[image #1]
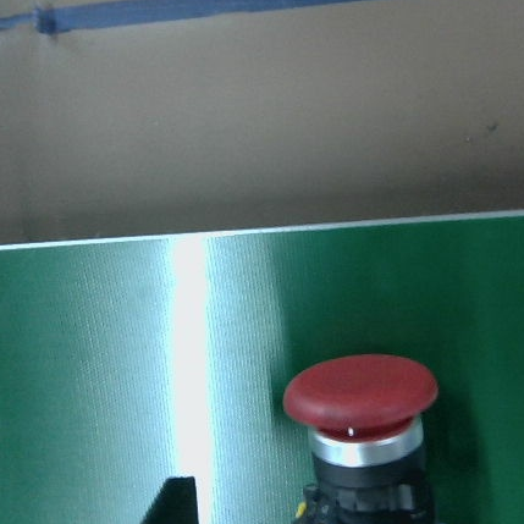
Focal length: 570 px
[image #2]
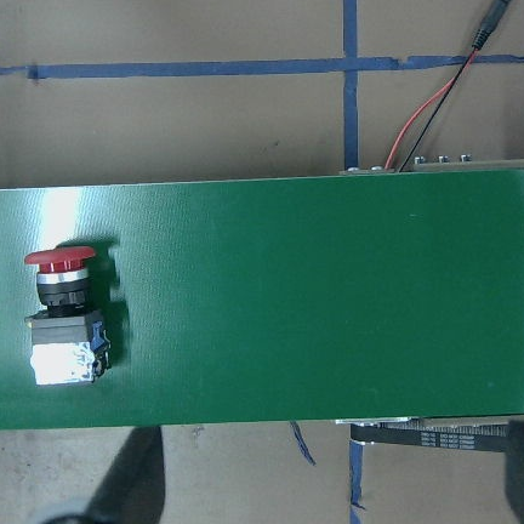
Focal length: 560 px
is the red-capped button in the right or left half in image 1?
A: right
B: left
A
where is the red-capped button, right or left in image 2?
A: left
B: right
A
